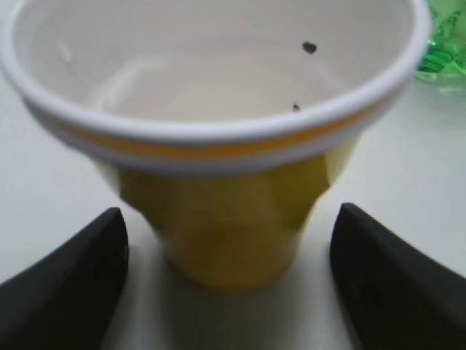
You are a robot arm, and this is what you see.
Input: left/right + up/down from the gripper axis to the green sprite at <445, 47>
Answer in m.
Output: Go 0.106 metres to the right and 0.051 metres up.
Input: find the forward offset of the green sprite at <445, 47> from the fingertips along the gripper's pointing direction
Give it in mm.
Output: About 80 millimetres, forward only.
